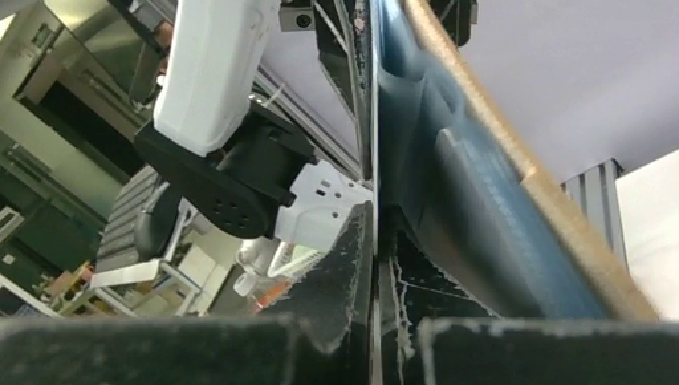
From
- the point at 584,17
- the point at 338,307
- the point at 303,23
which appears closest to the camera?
the point at 338,307

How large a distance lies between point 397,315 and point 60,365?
52 millimetres

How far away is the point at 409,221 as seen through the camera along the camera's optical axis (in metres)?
0.13

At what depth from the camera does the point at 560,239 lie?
0.09m

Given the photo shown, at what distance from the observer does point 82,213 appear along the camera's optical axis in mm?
4972

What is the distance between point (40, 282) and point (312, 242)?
4.95 metres

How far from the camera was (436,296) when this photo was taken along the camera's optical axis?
0.09 meters

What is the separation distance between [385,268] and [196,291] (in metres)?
4.77

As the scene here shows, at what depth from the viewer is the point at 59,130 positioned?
4.93 metres

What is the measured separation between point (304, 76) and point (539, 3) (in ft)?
1.05

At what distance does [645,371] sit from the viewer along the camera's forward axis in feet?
0.10

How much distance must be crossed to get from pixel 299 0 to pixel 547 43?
1.664ft

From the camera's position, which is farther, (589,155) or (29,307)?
(29,307)

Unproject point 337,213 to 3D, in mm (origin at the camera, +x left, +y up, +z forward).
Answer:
(0, -16, 467)

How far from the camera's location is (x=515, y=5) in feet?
2.07

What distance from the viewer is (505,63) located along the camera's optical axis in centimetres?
68.0

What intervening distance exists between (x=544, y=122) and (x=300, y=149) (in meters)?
0.38

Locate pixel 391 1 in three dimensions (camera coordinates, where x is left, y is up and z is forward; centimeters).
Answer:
(-1.0, 3.7, 10.7)

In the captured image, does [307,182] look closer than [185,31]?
No

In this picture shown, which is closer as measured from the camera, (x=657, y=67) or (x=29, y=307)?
(x=657, y=67)

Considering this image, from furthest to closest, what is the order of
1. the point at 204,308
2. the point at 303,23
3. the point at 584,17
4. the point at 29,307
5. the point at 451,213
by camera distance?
1. the point at 204,308
2. the point at 29,307
3. the point at 584,17
4. the point at 303,23
5. the point at 451,213

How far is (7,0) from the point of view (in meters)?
4.28

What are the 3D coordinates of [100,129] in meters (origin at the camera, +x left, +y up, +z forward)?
(2.051, 0.552, 5.077)
